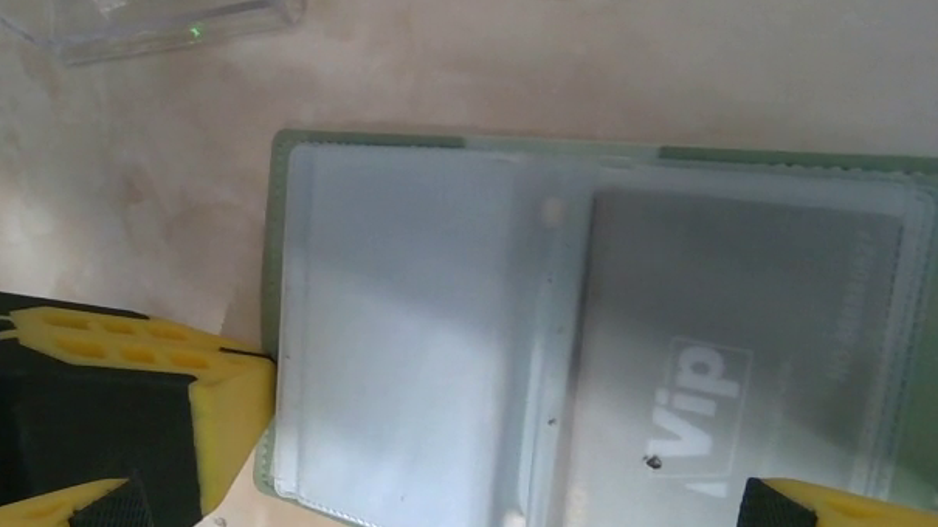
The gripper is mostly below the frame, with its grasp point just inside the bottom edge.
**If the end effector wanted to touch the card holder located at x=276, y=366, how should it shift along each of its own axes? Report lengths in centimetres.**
4.7 centimetres to the left, then 2.4 centimetres down, then 7.5 centimetres forward

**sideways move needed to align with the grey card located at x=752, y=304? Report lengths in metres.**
0.059 metres to the right

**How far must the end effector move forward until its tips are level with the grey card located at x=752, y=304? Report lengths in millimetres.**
34 millimetres

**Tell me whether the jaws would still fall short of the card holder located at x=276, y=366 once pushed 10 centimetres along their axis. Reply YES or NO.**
NO

